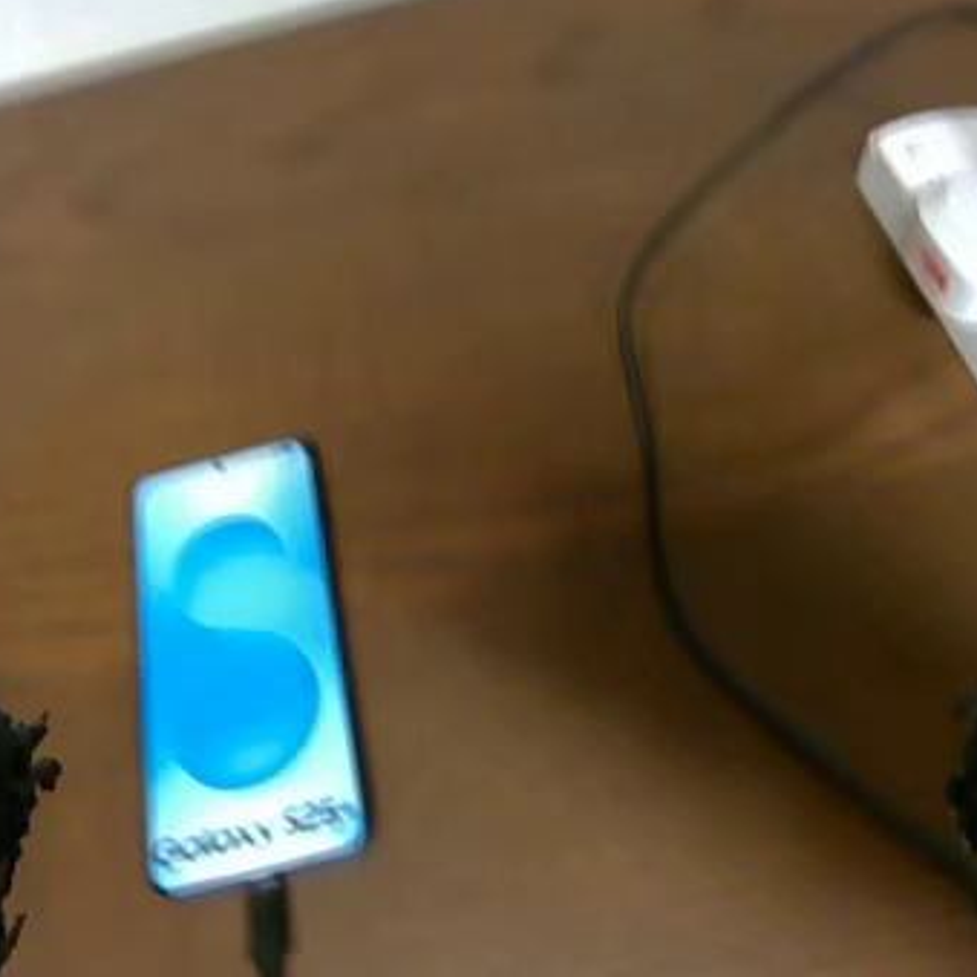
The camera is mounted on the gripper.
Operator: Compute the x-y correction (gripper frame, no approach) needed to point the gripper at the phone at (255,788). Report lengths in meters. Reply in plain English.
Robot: To line the gripper up with the phone at (255,788) in its own frame, it should move 0.073 meters left and 0.158 meters down.
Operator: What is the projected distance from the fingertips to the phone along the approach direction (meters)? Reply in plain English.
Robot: Along the tool axis, the phone sits beyond the tool tip by 0.163 meters.
